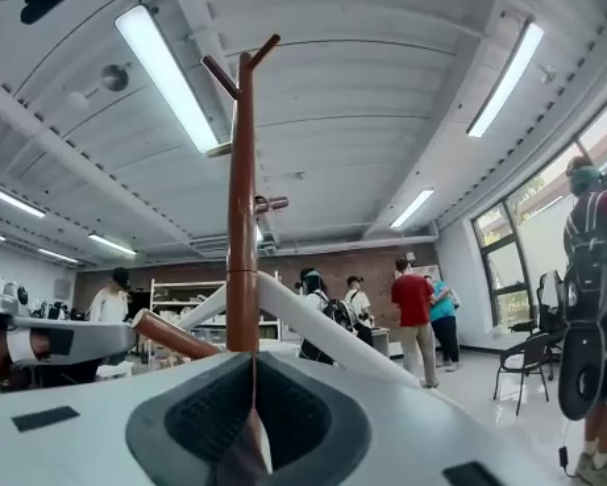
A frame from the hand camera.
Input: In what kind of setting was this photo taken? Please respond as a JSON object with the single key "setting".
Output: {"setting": "large indoor room"}
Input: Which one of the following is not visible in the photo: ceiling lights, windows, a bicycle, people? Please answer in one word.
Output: Bicycle
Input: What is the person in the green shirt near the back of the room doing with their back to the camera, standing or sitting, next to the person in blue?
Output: Standing; the shirt is red.
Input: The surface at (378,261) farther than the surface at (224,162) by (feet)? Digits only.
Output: 7.6
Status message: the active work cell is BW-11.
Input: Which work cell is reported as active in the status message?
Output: The active work cell is BW-11.
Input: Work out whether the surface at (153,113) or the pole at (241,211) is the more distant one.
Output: surface at (153,113)
